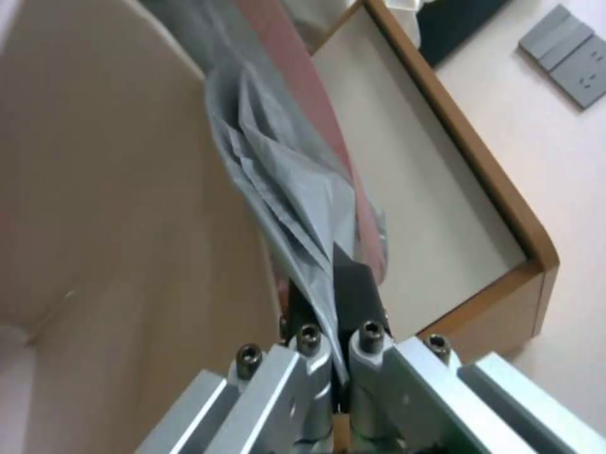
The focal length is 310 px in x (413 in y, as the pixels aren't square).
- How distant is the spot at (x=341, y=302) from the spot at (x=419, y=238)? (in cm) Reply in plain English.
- Going straight from the spot at (x=419, y=238) to the spot at (x=341, y=302) covers 25.1 centimeters.
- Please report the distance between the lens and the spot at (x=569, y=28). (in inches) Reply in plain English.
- The distance between the lens and the spot at (x=569, y=28) is 24.0 inches.
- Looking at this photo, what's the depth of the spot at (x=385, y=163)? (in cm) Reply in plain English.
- The camera is separated from the spot at (x=385, y=163) by 37.8 centimeters.
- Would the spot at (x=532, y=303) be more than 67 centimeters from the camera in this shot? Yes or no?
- No.
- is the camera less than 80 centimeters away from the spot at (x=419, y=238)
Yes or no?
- Yes.
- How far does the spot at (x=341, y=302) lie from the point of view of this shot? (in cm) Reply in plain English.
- Along the camera's viewing axis, the spot at (x=341, y=302) is 10.8 centimeters out.
